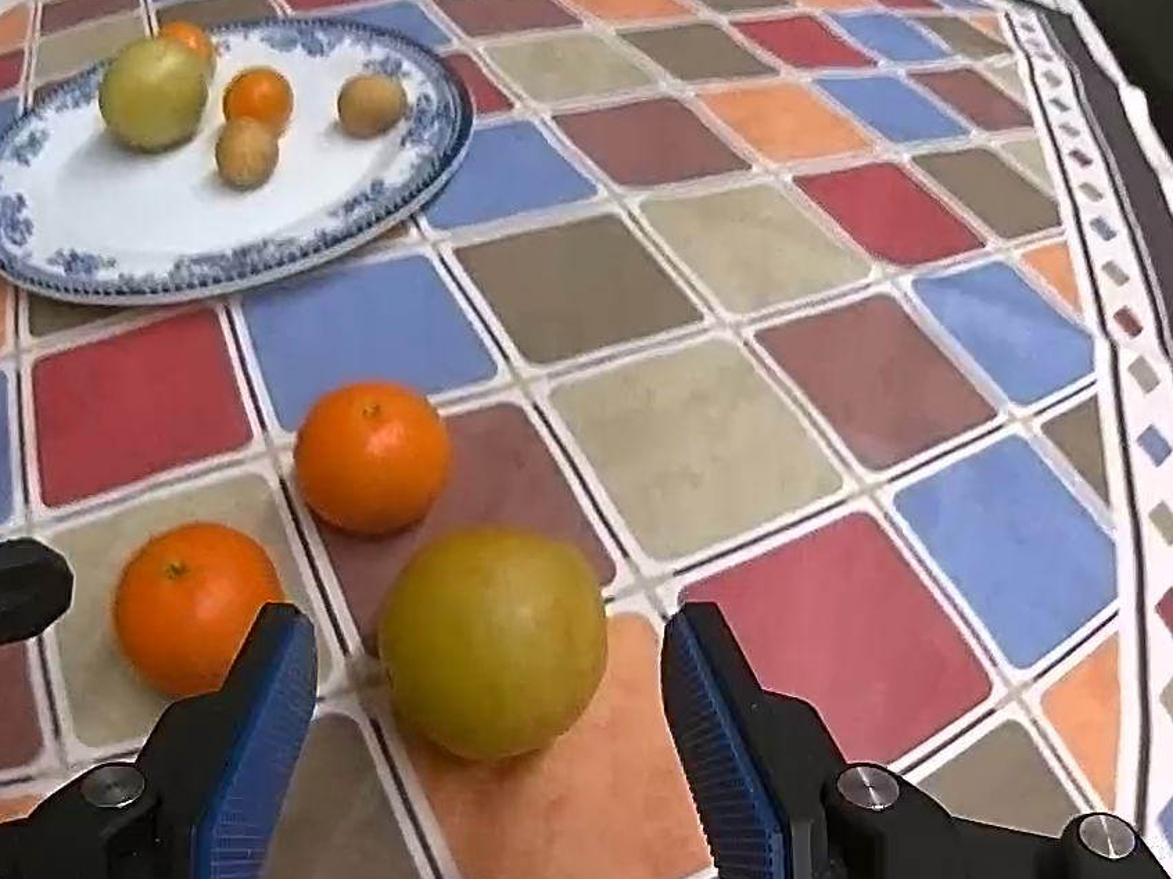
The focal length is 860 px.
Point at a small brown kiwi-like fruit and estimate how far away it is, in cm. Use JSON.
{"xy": [372, 104], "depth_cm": 33.6}
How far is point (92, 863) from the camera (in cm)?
6.4
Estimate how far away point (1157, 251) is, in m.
0.33
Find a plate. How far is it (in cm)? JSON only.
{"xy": [78, 216], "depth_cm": 31.1}
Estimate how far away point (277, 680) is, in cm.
10.3
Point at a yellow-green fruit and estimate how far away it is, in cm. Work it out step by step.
Location: (494, 617)
Endpoints: (492, 528), (492, 759)
Apparent size = 759 - 528 = 231 px
Real size: about 4.7 cm
Depth = focal length * real size / apparent size = 860 * 4.7 / 231 = 17.5 cm
